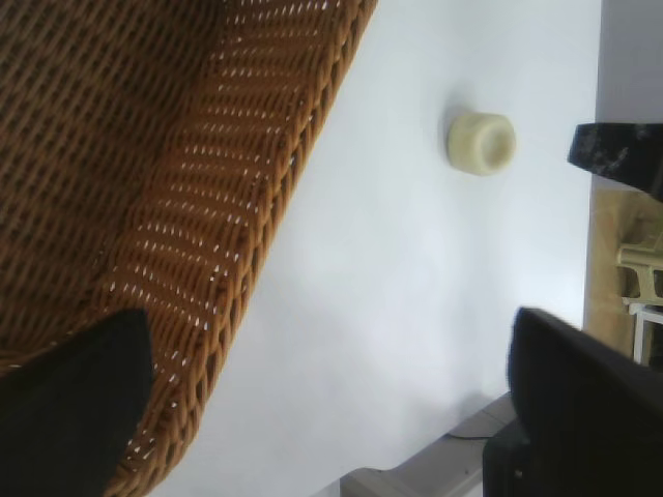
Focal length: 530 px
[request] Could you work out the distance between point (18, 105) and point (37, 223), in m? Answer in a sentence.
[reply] In the real scene, point (18, 105) and point (37, 223) are separated by 0.05 m, point to point.
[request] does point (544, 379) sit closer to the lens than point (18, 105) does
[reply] Yes.
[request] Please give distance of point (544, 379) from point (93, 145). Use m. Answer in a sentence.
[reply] Going straight from point (544, 379) to point (93, 145) covers 0.23 m.
